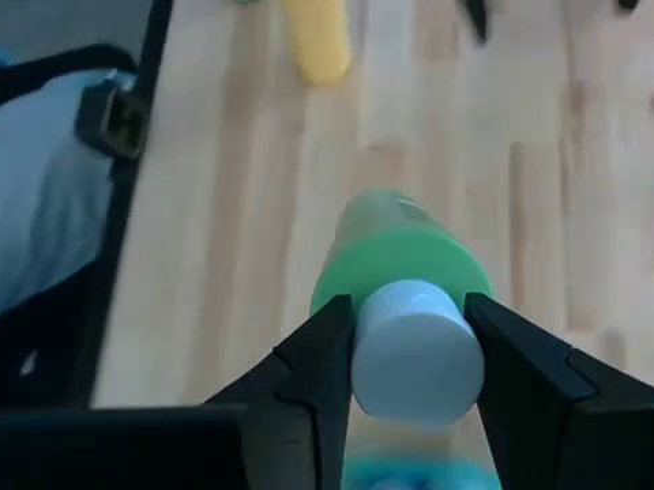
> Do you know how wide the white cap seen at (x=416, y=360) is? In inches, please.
Maybe 1.0 inches.
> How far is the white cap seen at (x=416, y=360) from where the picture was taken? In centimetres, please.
Approximately 8.9 centimetres.
